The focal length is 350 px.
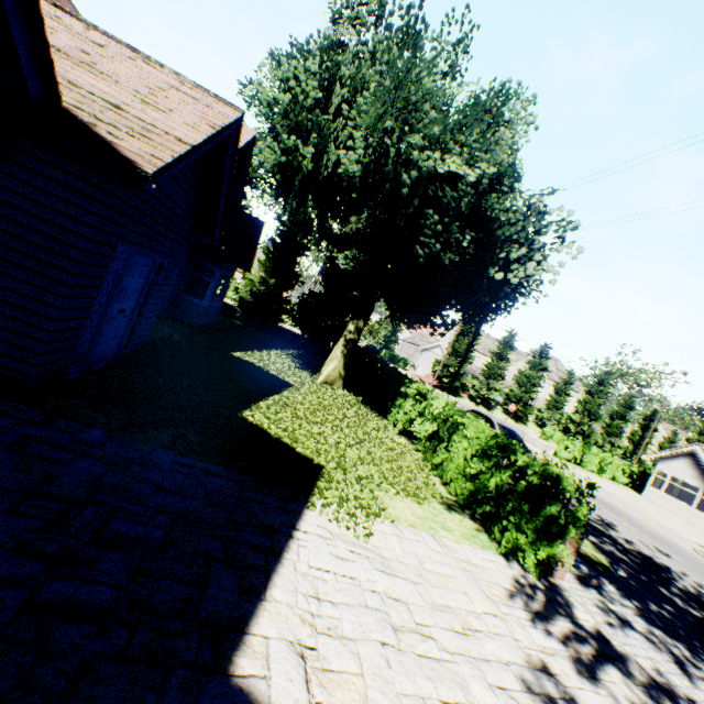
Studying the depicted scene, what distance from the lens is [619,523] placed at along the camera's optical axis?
13.5 metres

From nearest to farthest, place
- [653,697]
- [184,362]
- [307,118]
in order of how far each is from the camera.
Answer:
[653,697] → [184,362] → [307,118]

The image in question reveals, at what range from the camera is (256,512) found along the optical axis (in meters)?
4.35

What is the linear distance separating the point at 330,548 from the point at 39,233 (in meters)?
5.40

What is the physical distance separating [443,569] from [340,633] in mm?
2320

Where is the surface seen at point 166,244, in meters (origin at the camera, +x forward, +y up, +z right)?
(7.32, 2.23, -3.85)

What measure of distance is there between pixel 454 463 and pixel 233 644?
6.54 meters

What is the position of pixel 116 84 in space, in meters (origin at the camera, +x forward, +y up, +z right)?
(5.07, 3.86, -3.40)

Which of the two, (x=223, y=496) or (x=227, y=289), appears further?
(x=227, y=289)

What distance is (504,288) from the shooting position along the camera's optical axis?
1263 centimetres

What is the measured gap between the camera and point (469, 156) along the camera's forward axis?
845 centimetres

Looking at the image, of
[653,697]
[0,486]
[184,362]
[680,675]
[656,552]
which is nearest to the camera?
[0,486]

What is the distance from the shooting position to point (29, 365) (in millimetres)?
4691

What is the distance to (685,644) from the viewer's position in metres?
5.88

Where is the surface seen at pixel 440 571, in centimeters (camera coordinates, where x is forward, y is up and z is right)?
(486, -303, 122)

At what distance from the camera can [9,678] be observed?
1945 millimetres

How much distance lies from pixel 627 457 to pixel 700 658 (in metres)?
60.5

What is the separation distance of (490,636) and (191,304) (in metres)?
14.0

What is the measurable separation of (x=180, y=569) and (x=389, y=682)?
6.58ft

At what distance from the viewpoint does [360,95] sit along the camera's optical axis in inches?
459

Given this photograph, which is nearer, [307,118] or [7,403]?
[7,403]

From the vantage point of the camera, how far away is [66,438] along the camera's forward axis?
4.12 m
